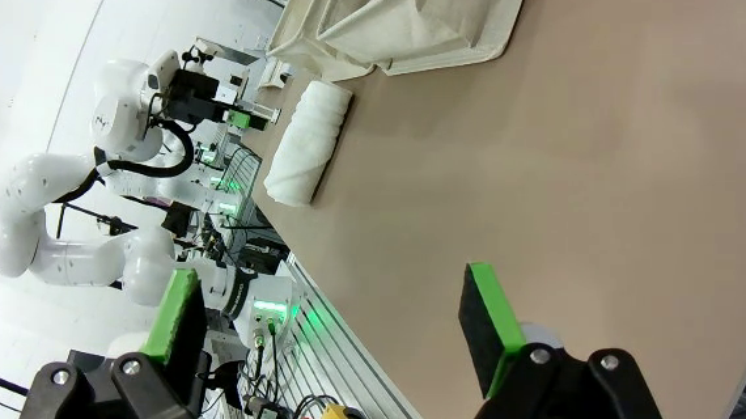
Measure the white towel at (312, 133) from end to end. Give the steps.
True size ~ 20.7 cm
Edges: (281, 202), (334, 85)
Apparent size = sqrt((334 - 281)**2 + (202 - 85)**2) = 128 px
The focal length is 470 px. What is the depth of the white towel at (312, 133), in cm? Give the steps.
Distance from the camera = focal length * true size / apparent size = 470 * 20.7 / 128 = 76.0 cm
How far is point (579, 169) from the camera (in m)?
0.305
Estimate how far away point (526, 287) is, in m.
0.311
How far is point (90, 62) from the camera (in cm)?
407.2
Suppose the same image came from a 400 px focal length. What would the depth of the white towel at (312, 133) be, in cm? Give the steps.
Distance from the camera = focal length * true size / apparent size = 400 * 20.7 / 128 = 64.7 cm
